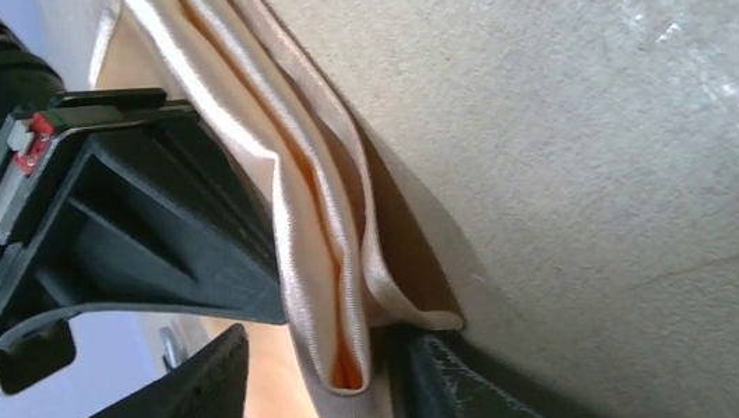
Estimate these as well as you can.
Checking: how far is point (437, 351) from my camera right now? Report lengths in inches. 4.9 inches
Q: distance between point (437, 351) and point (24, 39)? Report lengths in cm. 81.9 centimeters
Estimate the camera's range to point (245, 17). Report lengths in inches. 6.9 inches
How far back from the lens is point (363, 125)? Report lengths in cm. 14.6 centimeters
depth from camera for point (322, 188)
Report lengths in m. 0.139 meters
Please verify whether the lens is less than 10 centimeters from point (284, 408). No
